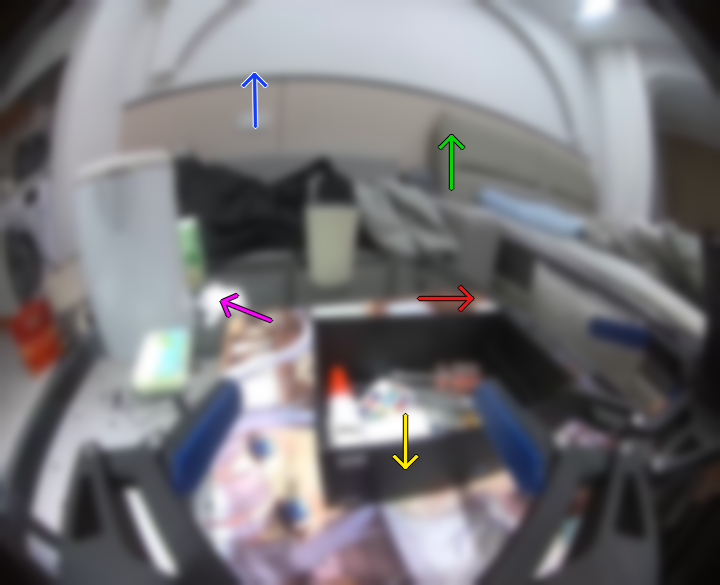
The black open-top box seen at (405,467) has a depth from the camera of 11.9 centimeters.
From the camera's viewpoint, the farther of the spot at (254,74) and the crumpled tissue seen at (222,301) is the spot at (254,74).
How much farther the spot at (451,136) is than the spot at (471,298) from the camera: 88.0 centimeters.
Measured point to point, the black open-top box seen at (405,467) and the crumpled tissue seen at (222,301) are 32.3 centimeters apart.
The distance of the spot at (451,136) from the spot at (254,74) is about 115.6 centimeters.
